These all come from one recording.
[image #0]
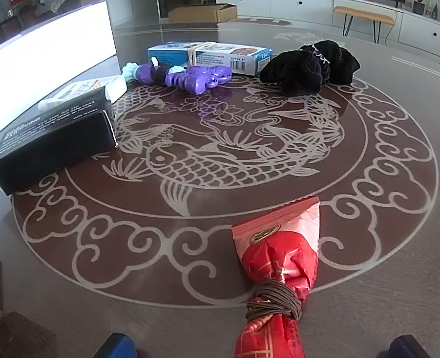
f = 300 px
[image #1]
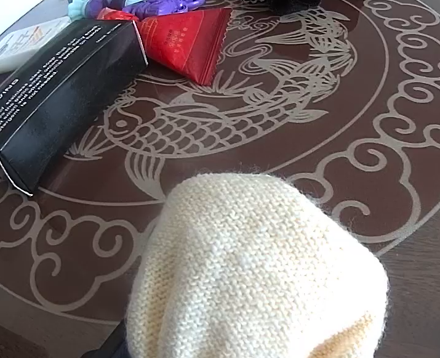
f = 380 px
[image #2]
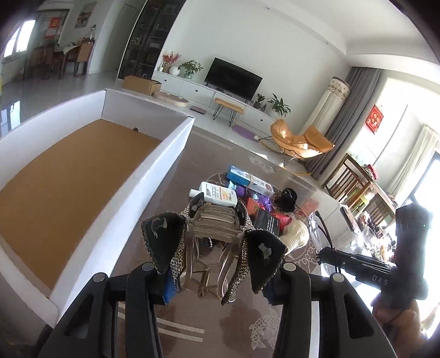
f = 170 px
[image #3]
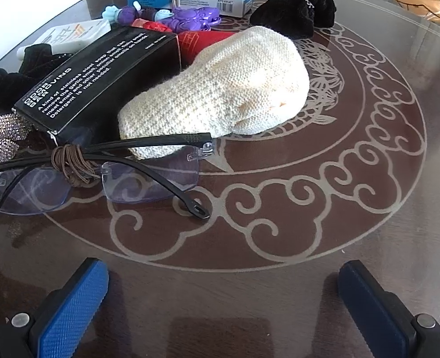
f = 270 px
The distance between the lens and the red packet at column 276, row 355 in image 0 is 7.7 centimetres.
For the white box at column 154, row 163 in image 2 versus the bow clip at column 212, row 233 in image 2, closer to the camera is the bow clip.
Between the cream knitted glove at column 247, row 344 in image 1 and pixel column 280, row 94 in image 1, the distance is 13.1 centimetres.
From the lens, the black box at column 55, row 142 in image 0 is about 19.6 centimetres away.
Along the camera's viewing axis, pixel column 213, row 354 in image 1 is 7.8 centimetres out.
